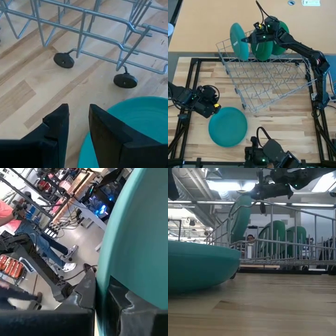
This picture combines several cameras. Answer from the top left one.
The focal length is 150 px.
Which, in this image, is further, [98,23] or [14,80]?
[98,23]

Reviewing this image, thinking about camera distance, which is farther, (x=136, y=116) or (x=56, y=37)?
(x=56, y=37)

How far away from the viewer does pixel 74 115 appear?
294mm

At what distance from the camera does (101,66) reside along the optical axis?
0.343 metres

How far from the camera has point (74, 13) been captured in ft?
1.289

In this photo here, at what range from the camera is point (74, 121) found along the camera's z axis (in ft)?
0.949

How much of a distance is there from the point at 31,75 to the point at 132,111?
0.212m

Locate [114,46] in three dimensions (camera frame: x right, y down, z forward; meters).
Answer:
(0.069, -0.089, 0.368)

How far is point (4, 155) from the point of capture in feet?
0.109

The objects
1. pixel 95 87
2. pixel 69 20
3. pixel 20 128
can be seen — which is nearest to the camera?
pixel 20 128

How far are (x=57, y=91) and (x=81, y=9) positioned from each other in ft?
0.542

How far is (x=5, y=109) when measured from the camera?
10.87 inches

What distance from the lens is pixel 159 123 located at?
0.985 feet

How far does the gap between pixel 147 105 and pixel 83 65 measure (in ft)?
0.481

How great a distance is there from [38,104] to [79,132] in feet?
0.314

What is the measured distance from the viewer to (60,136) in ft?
0.206

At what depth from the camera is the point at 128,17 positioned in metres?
0.408

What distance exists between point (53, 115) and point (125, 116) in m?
0.235

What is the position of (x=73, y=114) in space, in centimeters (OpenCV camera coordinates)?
(-2.1, 6.0, 29.4)

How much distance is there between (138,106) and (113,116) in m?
0.229

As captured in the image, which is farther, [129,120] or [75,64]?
[75,64]

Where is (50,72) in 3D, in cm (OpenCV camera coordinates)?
(-7.4, -2.5, 32.0)

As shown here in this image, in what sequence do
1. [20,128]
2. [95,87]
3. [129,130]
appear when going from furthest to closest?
1. [95,87]
2. [20,128]
3. [129,130]
